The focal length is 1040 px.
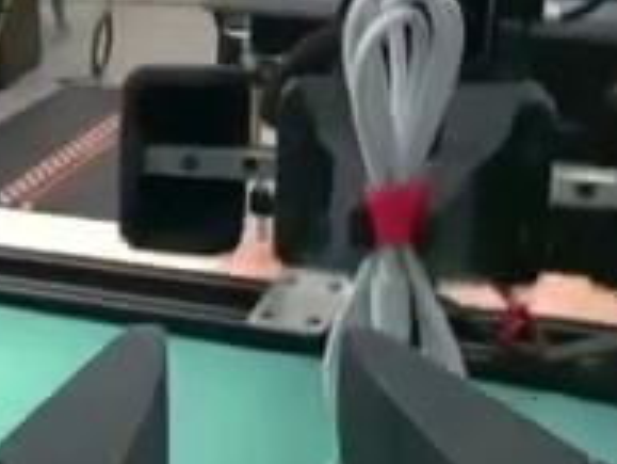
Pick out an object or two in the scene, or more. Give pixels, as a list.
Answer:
- white cable [388, 152]

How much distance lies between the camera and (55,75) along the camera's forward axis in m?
4.933

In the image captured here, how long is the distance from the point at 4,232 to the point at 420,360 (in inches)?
33.10

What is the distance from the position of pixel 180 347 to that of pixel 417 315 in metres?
0.486

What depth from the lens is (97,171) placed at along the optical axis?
12.291 feet

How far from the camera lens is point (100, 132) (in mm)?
4230

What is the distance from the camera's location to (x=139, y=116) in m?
0.342

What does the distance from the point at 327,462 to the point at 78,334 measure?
0.227m

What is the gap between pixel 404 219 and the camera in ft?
0.857

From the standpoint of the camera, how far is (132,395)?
0.086 m

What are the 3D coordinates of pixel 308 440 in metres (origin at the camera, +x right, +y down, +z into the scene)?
(-0.003, 0.125, 0.638)

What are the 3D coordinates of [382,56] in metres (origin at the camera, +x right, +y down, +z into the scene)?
(0.018, -0.046, 0.273)

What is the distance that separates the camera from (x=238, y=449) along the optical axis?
0.620 meters

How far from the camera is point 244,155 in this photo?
0.343m
